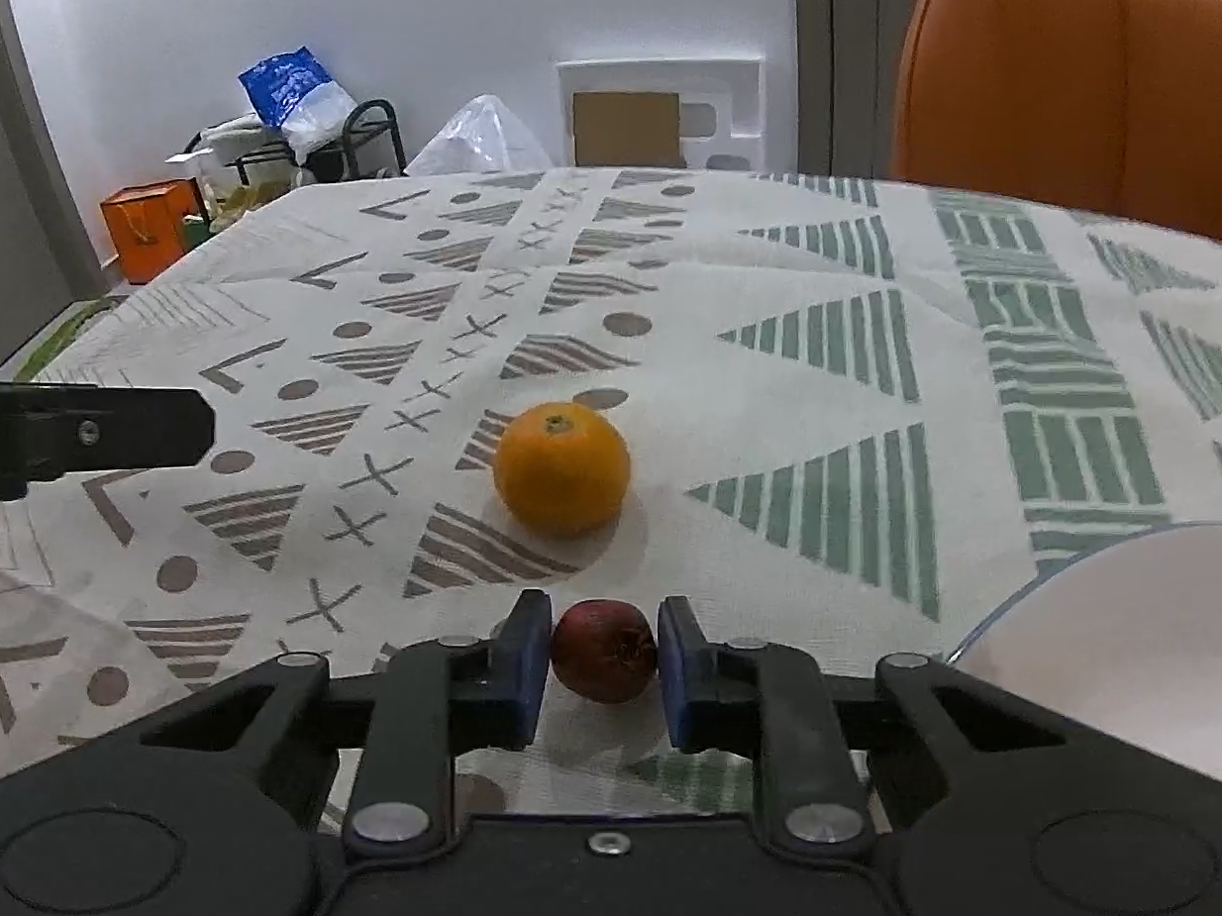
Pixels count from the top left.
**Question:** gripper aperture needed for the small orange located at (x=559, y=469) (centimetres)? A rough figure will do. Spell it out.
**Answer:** four centimetres

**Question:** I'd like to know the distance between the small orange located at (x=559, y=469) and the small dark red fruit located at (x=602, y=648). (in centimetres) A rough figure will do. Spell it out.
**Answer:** seven centimetres

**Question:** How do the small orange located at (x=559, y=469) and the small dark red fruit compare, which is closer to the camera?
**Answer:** the small dark red fruit

